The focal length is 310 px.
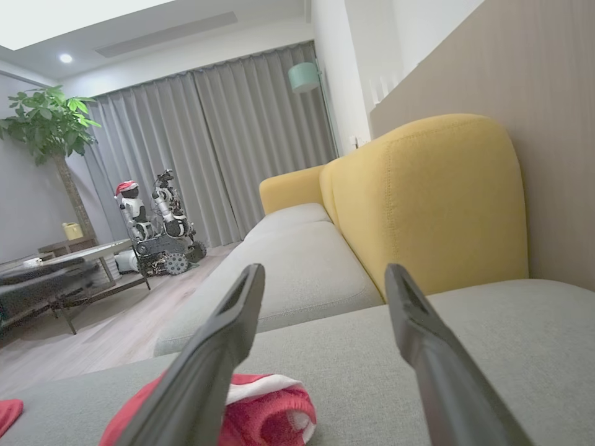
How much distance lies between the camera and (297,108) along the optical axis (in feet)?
12.28

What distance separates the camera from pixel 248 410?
26.1 centimetres

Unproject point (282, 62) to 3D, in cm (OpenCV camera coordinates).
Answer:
(-15.9, -185.5, 371.1)

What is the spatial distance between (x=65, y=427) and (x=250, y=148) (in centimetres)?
362.5

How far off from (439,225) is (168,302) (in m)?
1.98

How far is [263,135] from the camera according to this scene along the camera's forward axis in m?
3.79

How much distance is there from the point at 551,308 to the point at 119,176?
14.321 feet

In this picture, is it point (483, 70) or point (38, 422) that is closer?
point (38, 422)

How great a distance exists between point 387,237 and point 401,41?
1.62 meters

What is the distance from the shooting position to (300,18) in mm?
3589

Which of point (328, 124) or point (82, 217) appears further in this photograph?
point (328, 124)

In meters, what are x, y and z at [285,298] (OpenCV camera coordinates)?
(-0.028, 0.182, 0.721)

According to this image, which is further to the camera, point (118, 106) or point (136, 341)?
point (118, 106)

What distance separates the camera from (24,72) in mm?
3256

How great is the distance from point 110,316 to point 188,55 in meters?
2.96

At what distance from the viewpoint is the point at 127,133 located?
3845 millimetres

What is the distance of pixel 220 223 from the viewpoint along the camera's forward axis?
392.8 cm

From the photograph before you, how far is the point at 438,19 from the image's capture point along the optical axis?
1.32m

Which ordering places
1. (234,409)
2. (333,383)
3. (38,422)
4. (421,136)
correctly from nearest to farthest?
(234,409)
(333,383)
(38,422)
(421,136)

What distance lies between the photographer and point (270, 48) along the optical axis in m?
3.63

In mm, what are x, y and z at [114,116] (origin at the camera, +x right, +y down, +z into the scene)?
(-2137, -1243, 3827)

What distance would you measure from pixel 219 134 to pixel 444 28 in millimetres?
2959

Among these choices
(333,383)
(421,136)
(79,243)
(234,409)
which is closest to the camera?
(234,409)
